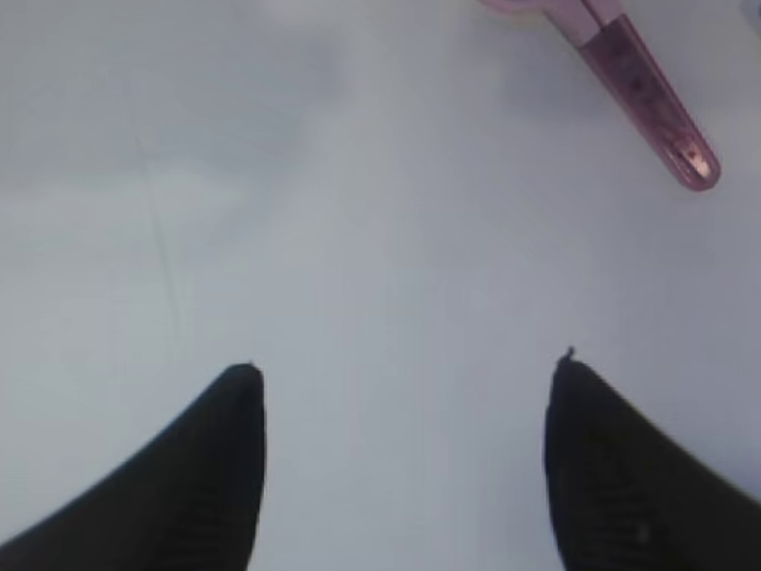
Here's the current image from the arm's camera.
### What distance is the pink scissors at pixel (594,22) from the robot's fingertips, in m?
0.170 m

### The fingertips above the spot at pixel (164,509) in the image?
yes

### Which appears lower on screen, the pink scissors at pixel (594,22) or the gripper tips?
the gripper tips

